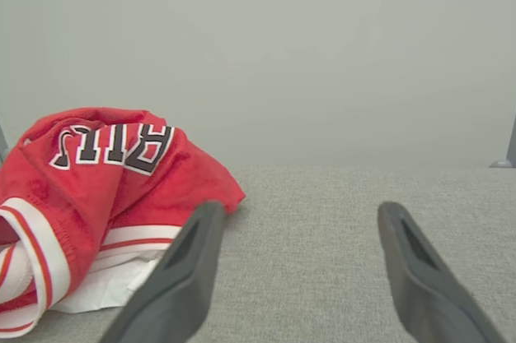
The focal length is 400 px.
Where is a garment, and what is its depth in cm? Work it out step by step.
Location: (95, 192)
Opposite edges: (31, 128), (111, 266)
Size in the image = √((111 - 31)² + (266 - 128)²) = 160 px
Real size ≈ 10.0 cm
Distance = focal length × real size / size in the image = 400 × 10.0 / 160 = 25.0 cm
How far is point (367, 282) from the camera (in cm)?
26.3
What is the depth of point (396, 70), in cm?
64.7
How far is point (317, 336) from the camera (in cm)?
22.9
